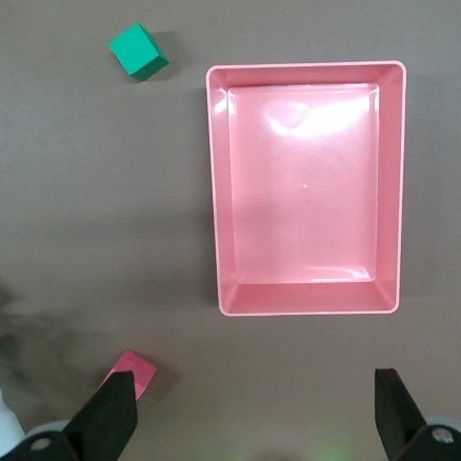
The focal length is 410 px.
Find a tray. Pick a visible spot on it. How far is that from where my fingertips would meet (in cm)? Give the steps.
Where the fingertips would meet: at (255, 375), depth ≈ 16.4 cm
Tray: at (306, 304), depth ≈ 56.9 cm
Ahead = object depth − fingertip depth = 56.9 − 16.4 = 40.5 cm
Right of the fingertips ≈ 4.5 cm
Down from the fingertips ≈ 4.9 cm
Total distance = √(ahead² + right² + down²) = √(40.5² + 4.5² + 4.9²) = 41.0 cm
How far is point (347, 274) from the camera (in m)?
0.64
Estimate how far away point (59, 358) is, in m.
0.68
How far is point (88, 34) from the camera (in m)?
0.58
